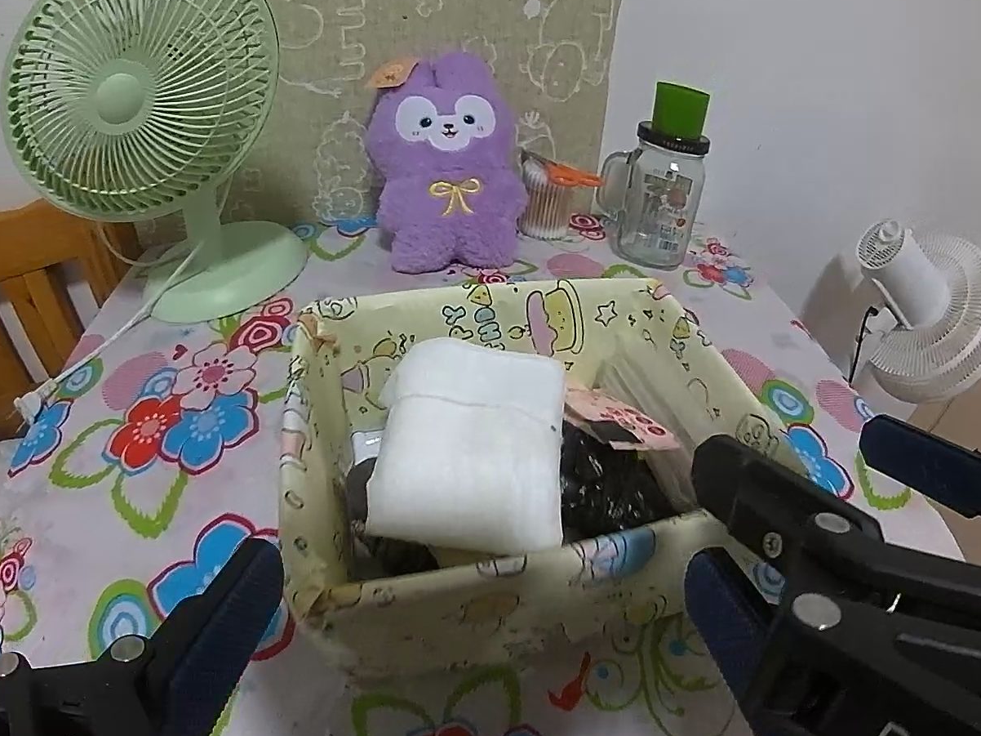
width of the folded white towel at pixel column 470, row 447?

69 mm

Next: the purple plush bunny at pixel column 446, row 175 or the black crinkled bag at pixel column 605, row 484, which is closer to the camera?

The black crinkled bag

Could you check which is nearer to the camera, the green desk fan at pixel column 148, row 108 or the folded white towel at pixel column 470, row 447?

The folded white towel

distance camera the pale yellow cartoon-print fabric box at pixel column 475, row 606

144 mm

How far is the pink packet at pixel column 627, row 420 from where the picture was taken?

228 mm

